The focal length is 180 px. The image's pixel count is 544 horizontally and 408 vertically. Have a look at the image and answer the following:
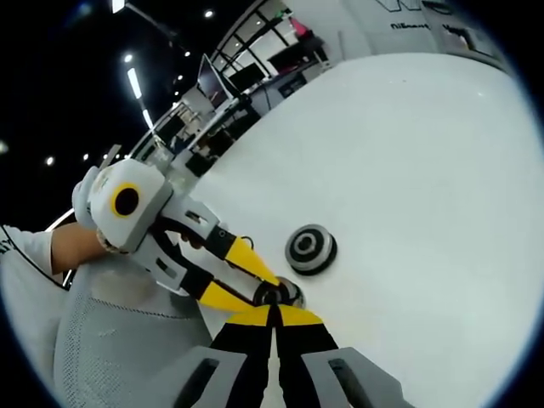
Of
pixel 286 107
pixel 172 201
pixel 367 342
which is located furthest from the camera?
pixel 286 107

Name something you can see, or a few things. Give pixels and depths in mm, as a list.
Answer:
- ringed disc (310, 248): 138 mm

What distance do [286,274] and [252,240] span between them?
73 millimetres

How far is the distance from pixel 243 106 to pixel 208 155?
329.7cm

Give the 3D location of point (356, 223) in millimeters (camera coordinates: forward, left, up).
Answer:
(151, -75, -6)

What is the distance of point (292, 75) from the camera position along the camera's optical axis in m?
1.65

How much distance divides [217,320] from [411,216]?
222 millimetres

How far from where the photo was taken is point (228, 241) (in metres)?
0.14

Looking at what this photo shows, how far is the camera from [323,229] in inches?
5.73

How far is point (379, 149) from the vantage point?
185 millimetres

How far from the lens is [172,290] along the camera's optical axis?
0.405 feet

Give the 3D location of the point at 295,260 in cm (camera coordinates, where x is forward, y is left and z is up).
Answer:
(14.3, -1.7, -3.6)

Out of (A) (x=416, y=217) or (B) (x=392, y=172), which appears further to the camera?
(B) (x=392, y=172)

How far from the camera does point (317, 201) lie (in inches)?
7.72

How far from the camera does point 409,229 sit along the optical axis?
0.12 metres

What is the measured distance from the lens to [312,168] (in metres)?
0.24

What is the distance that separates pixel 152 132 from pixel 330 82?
18.108 ft

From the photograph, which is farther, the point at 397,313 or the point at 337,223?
the point at 337,223
